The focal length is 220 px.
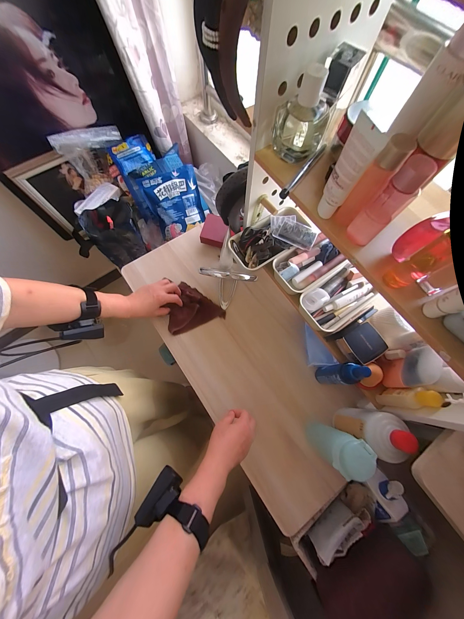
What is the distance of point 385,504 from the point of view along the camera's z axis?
45.3 cm

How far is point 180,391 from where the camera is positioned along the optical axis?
80.4 centimetres

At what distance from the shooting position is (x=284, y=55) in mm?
258

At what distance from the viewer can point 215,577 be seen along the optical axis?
2.332ft

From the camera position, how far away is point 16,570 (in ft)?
0.561

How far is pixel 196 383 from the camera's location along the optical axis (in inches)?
21.43

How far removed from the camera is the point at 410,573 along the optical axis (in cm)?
46.6

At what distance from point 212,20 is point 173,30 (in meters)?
0.897

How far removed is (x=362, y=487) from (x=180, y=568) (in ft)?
1.415

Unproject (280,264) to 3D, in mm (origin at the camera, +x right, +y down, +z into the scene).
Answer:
(113, -105, 509)

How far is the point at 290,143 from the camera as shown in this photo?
331 mm

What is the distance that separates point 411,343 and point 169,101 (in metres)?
1.004

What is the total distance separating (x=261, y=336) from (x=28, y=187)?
2.928 ft

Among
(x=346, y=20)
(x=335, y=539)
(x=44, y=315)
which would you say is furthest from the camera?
(x=335, y=539)

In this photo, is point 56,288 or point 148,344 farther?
point 148,344

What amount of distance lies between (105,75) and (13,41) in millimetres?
683

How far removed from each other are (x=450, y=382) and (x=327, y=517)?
16.22 inches

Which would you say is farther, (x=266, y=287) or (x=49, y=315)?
(x=266, y=287)

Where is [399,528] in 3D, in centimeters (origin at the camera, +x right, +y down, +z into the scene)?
(37.8, 49.3, 48.9)

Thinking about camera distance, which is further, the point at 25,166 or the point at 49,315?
the point at 25,166

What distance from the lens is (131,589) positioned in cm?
23.3

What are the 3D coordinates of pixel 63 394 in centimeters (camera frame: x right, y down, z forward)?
(-25.6, 12.9, 33.0)

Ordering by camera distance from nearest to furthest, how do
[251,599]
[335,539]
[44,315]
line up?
[44,315] → [335,539] → [251,599]
